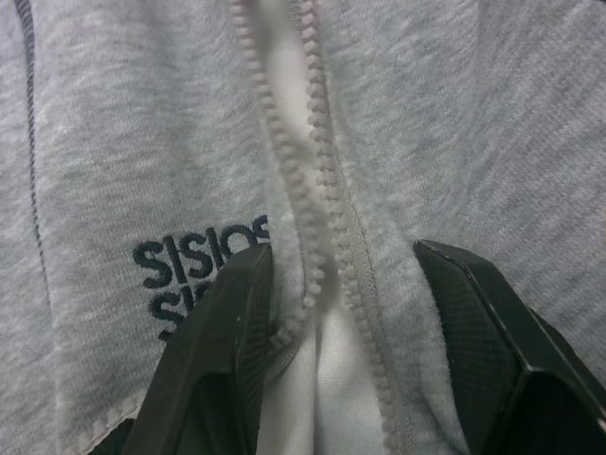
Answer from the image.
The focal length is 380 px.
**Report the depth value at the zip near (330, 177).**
10.0 cm.

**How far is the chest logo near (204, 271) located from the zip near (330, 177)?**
4.1 cm.

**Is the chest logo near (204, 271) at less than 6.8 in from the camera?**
Yes.

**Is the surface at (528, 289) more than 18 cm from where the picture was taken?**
No.

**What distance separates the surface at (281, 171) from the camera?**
10.1 cm.

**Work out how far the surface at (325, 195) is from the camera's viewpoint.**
9.9 cm.

